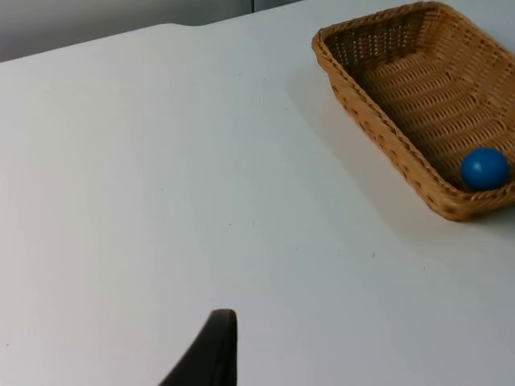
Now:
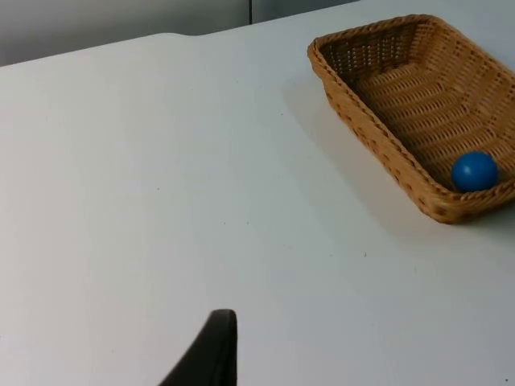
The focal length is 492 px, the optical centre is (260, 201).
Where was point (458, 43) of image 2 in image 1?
[467, 32]
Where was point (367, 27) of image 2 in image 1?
[373, 16]
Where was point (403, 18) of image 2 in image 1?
[410, 6]
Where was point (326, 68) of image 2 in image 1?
[331, 61]
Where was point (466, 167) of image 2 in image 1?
[476, 164]
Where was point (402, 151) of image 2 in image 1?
[410, 149]
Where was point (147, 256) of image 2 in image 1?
[153, 260]
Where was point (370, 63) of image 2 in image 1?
[377, 53]
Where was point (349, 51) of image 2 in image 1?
[355, 41]
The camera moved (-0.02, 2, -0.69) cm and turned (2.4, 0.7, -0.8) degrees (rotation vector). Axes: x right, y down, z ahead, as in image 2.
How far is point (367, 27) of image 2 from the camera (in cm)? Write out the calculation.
Match in image 1: (373, 16)
Lens distortion: small
With the camera's turn undone = (373, 16) rotated by (-2.4, -0.7, 0.8) degrees = (367, 41)
Disparity in y = 41 − 27 = 14 px
Pixels from centre = 41 − 201 = -160 px
Depth = (focal length × move down − pixels from centre × move ahead) / disparity = (492 × 2 − (-160) × (-0.69)) / 14 = (984 − 110.4) / 14 = 873.6 / 14 = 62.4 cm
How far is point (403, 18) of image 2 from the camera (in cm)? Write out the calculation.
Match in image 1: (410, 6)
Lens distortion: small
With the camera's turn undone = (410, 6) rotated by (-2.4, -0.7, 0.8) degrees = (404, 32)
Disparity in y = 32 − 18 = 14 px
Pixels from centre = 32 − 201 = -169 px
Depth = (focal length × move down − pixels from centre × move ahead) / disparity = (492 × 2 − (-169) × (-0.69)) / 14 = (984 − 116.61) / 14 = 867.39 / 14 = 62.0 cm
